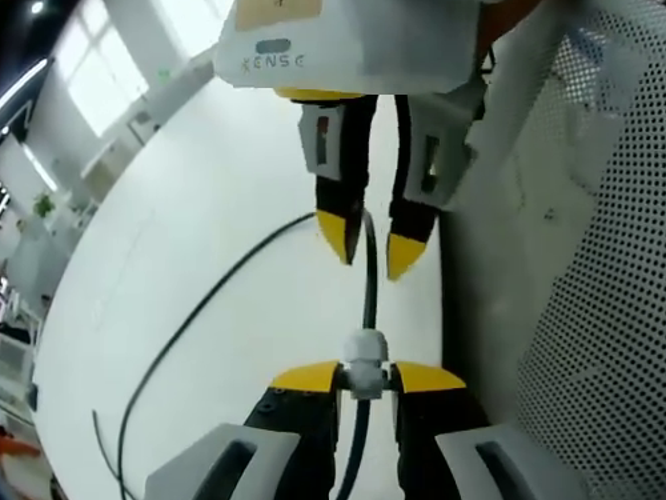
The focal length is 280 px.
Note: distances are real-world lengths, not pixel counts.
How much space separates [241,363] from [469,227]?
0.835ft

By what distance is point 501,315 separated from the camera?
0.191 meters

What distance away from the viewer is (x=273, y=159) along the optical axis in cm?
43.8

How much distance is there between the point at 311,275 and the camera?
0.913 feet

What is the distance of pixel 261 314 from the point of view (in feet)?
0.895

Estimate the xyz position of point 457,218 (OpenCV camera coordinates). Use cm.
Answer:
(12.1, -3.1, 25.5)

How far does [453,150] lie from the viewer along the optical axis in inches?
3.99

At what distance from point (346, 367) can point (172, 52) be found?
297.8 cm

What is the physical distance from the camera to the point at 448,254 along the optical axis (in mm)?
245

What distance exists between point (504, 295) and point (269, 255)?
24.3 cm

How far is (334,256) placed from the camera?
28.0 cm

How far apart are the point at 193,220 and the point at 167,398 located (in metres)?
0.279

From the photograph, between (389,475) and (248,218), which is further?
(248,218)

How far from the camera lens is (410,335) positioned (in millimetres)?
208

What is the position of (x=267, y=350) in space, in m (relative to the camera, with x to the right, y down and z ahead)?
(-0.063, 0.093, 0.248)

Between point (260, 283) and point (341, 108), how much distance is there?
0.220 m

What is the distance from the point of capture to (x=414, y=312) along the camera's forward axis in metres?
0.218

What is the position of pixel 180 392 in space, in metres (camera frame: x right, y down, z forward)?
(-0.173, 0.158, 0.251)

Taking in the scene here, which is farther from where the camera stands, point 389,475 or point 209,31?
point 209,31

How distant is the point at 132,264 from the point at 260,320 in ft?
1.176

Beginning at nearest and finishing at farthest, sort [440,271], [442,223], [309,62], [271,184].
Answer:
[309,62], [440,271], [442,223], [271,184]

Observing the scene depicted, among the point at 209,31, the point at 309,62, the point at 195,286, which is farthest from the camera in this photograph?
the point at 209,31

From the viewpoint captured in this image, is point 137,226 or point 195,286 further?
point 137,226
